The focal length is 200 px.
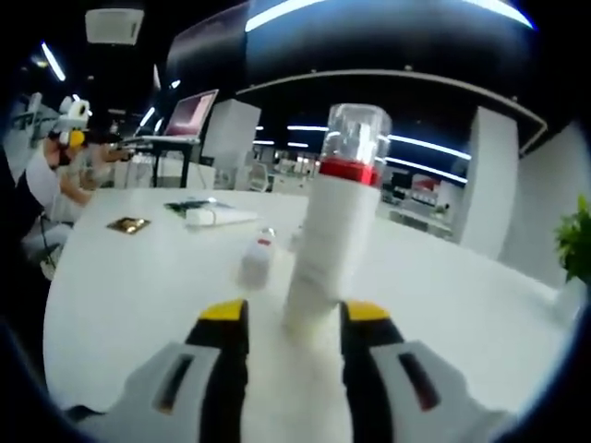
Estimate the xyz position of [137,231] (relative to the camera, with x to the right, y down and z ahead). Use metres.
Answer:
(-0.237, 0.019, 0.220)

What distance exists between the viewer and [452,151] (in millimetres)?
3392

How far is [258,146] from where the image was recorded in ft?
17.210

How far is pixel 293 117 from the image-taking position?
502.2 centimetres

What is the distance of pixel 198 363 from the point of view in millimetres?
45

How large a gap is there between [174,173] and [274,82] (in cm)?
278.8

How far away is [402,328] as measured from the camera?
0.496ft

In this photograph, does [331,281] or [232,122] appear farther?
[232,122]

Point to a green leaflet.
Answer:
(189, 205)

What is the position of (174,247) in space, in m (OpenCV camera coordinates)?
(-0.156, 0.038, 0.215)

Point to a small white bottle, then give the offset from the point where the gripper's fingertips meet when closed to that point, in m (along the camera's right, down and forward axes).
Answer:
(255,263), offset (-0.050, -0.012, 0.055)

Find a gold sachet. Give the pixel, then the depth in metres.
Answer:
[128,224], 0.225 metres

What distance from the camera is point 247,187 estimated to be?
3.790 meters

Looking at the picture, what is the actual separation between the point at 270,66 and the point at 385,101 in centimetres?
225.3

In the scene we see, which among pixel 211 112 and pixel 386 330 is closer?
pixel 386 330

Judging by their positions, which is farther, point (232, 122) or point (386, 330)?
point (232, 122)

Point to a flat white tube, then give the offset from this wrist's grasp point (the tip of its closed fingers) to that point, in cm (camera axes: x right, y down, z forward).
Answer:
(220, 216), offset (-14.4, -5.9, 19.9)

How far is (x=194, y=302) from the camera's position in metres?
0.138

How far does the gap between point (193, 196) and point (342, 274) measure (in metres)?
0.541

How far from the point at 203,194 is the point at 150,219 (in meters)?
0.323

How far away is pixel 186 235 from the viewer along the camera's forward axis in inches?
10.17
